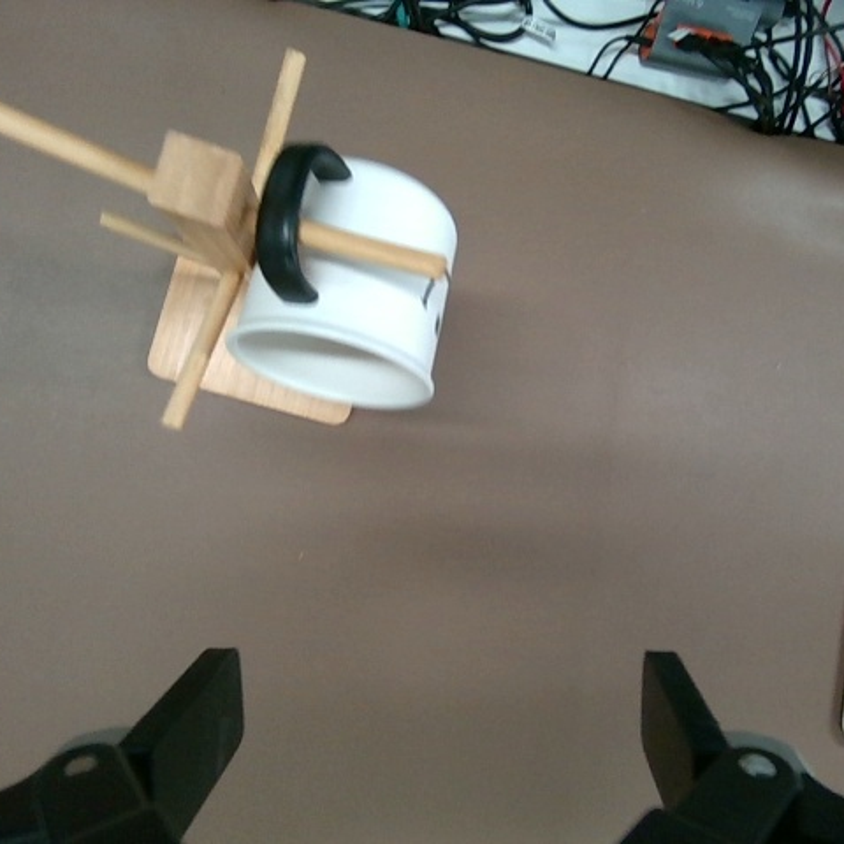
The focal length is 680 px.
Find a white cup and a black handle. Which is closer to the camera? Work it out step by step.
White cup: pixel (371, 326), depth ≈ 27.8 cm
Black handle: pixel (298, 162), depth ≈ 25.0 cm
Compare the depths: 25.0 < 27.8
Closer to the camera: black handle
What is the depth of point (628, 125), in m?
0.629
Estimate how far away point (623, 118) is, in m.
0.628
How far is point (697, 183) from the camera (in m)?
0.650
